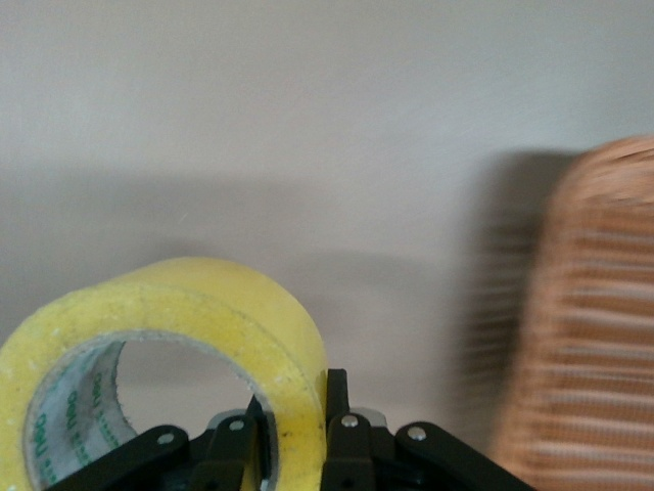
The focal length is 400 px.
What distance is the roll at (169, 349) from the camera at (inches)? -> 11.4 inches
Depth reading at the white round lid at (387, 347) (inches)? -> not visible
What distance separates the spot at pixel (327, 37) from the spot at pixel (511, 203) (inches)? -> 6.5 inches
